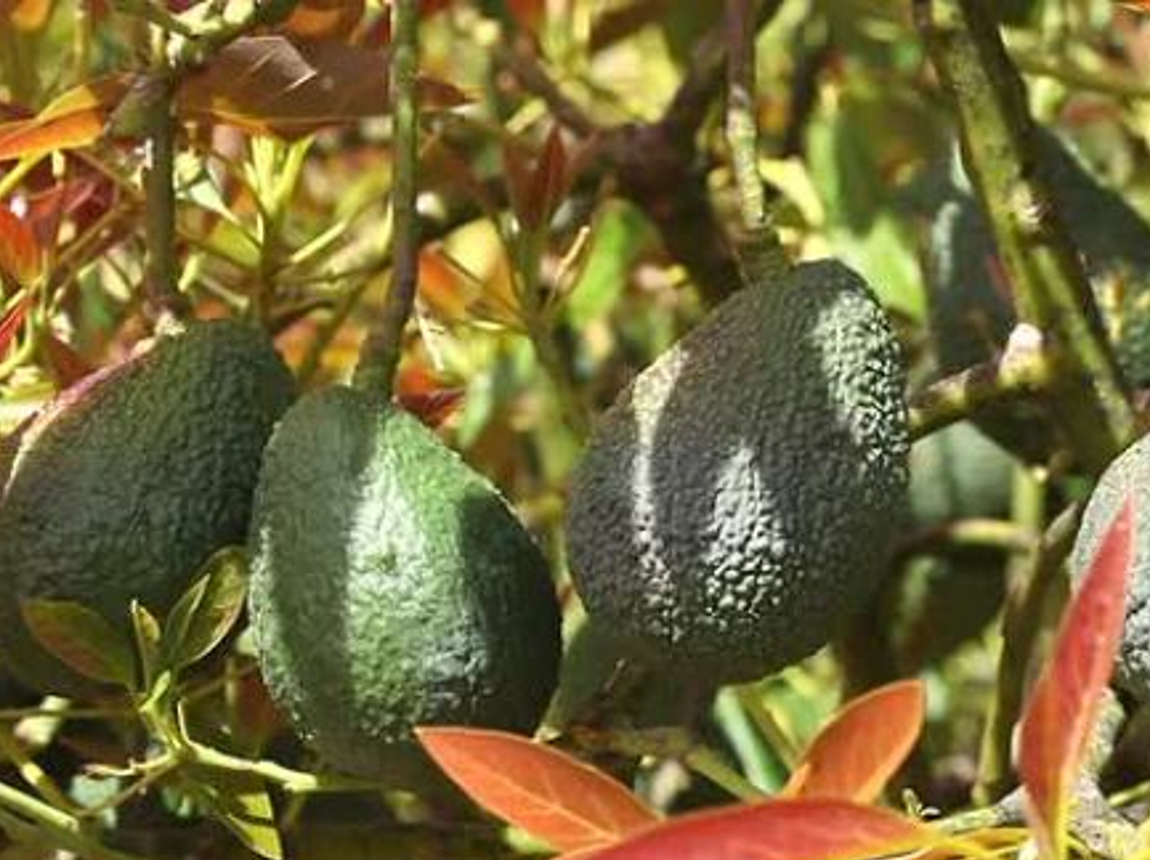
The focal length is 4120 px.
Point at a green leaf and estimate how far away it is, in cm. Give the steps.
Position in the image: (205, 609)
Edges: (168, 670), (240, 548)
Span in pixels = sqrt((240 - 168)^2 + (670 - 548)^2) = 142 px
Real span: about 3.5 cm
Depth = focal length * real span / span in pixels = 4120 * 3.5 / 142 = 101.5 cm
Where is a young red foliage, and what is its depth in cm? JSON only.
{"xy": [707, 858], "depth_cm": 76.9}
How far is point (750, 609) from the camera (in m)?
0.970
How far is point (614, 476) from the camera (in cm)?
98.4
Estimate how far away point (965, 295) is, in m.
1.275
